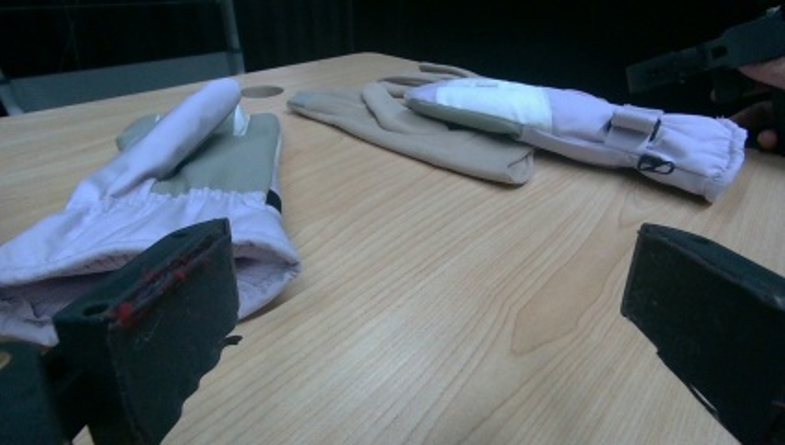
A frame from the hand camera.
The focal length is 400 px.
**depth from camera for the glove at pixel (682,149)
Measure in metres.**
0.258 metres

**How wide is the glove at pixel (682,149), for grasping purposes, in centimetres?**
5.1 centimetres

